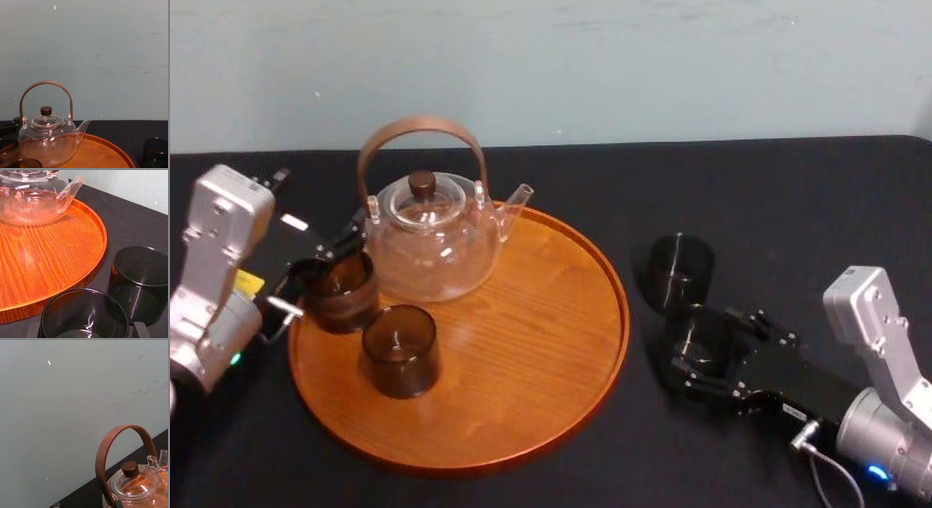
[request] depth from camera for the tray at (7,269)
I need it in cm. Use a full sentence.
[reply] From the lens, the tray at (7,269) is about 29.1 centimetres away.
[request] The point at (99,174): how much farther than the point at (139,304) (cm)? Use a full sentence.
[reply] The point at (99,174) sits deeper in the scene than the point at (139,304), by 32.6 centimetres.
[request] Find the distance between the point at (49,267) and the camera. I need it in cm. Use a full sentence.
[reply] Seen from the camera, the point at (49,267) lies at a depth of 30.1 centimetres.
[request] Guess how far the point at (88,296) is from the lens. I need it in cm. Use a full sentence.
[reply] The point at (88,296) has a depth from the camera of 19.7 centimetres.
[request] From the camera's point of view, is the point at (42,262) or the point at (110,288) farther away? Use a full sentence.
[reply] Of the point at (110,288) and the point at (42,262), the one with the larger depth is the point at (42,262).
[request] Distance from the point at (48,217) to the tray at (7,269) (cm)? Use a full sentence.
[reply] The Euclidean distance from the tray at (7,269) to the point at (48,217) measures 11.9 centimetres.
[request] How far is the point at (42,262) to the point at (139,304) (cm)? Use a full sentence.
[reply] As the crow flies, the point at (42,262) to the point at (139,304) is 14.6 centimetres.
